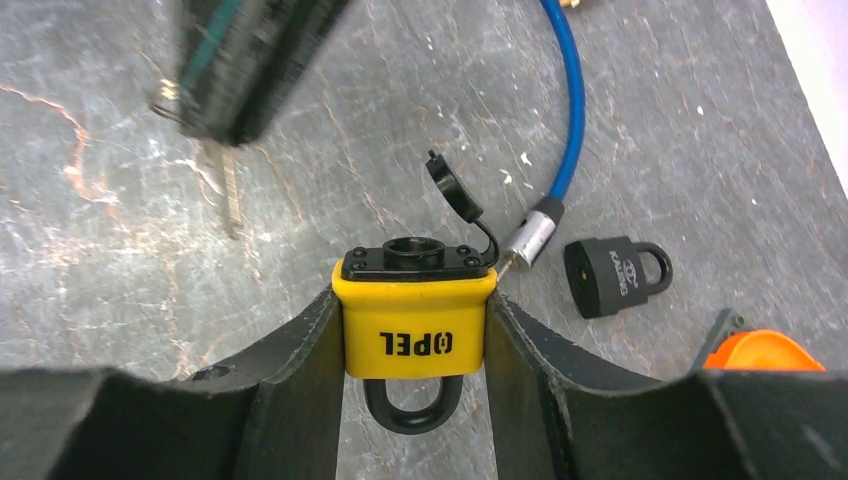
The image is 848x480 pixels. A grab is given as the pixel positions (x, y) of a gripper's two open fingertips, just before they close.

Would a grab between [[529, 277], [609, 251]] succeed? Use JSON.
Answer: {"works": false, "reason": "finger_hits_object"}

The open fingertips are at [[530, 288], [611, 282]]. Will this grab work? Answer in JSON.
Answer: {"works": false, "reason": "finger_hits_object"}

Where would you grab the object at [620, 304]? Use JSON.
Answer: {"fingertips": [[547, 279], [637, 242]]}

